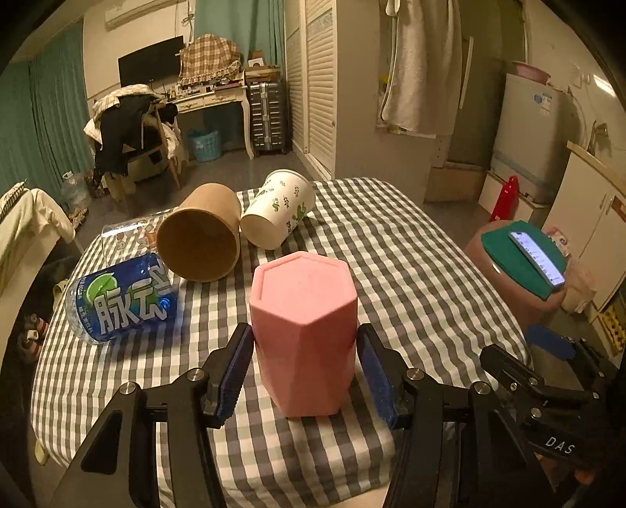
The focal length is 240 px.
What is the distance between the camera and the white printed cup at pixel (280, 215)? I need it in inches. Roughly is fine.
around 10 inches
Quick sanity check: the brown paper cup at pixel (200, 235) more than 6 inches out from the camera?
yes
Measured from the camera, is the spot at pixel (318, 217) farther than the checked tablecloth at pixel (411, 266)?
yes
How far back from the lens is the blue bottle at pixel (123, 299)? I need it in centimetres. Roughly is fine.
around 16 centimetres
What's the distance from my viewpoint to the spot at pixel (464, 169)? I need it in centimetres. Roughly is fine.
around 126 centimetres
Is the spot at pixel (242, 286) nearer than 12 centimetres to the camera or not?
no
